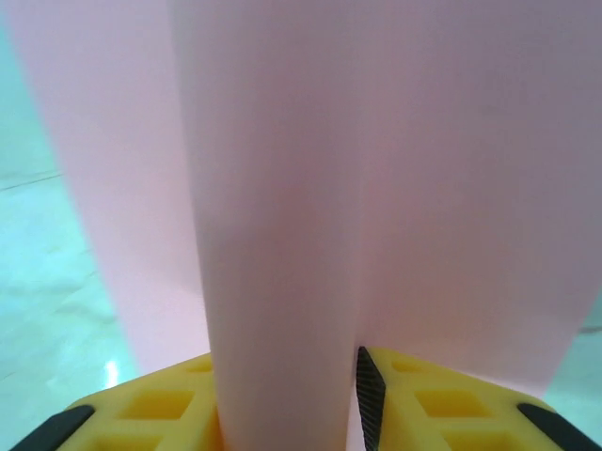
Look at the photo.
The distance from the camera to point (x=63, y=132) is 101 mm.
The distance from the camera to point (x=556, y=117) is 67 mm.
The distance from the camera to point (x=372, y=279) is 97 mm.
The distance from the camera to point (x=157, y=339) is 125 mm.
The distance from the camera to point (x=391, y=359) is 80 mm.
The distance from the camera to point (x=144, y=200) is 102 mm.
